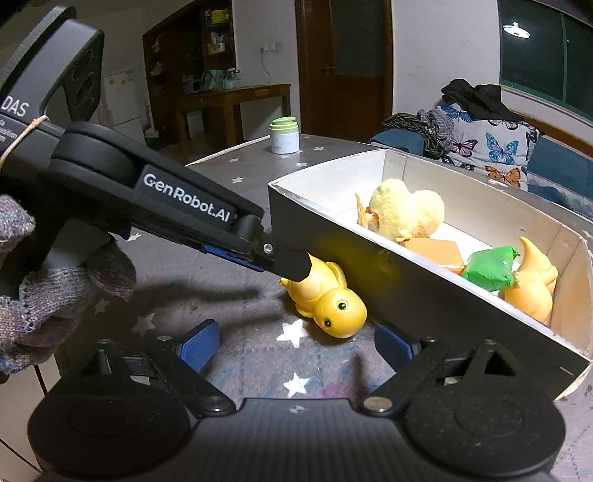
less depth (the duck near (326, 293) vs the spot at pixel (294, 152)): The duck near (326, 293).
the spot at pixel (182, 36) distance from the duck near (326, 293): 4.15 metres.
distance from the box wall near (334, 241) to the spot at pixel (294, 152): 0.42 metres.
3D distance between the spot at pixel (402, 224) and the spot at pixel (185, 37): 4.06 metres.
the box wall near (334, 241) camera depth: 0.20 metres.
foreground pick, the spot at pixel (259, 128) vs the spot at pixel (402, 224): The spot at pixel (402, 224).
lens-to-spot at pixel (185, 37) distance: 2.60 metres.
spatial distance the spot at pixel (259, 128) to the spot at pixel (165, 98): 2.00 metres.
